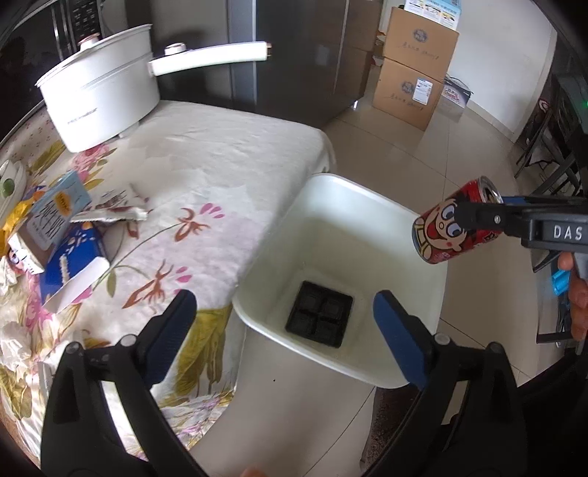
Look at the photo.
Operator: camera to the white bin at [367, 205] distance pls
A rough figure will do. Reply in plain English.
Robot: From the lens, the white bin at [367, 205] is about 12in away.
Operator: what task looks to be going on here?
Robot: A red can is being moved with a gripper near the chair, maybe to pass it or set it down.
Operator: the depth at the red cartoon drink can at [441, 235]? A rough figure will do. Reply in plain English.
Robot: Along the camera's viewing axis, the red cartoon drink can at [441, 235] is 6in out.
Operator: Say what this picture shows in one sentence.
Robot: A gripper holds a red can with a cartoon face near a white chair, beside a table with a floral cloth.
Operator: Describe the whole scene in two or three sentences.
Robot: A table with a floral cloth holds a white pot, small boxes and some wrappers, with a white chair pulled up next to it. A black gripper on the right holds a red can, and two dark gripper fingers show at the bottom. Cardboard boxes are stacked on the tiled floor in the background.
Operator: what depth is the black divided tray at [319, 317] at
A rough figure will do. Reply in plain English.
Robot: From the viewpoint of this photo, the black divided tray at [319, 317] is 17in away.
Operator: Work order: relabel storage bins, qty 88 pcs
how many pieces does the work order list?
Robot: 88 pcs
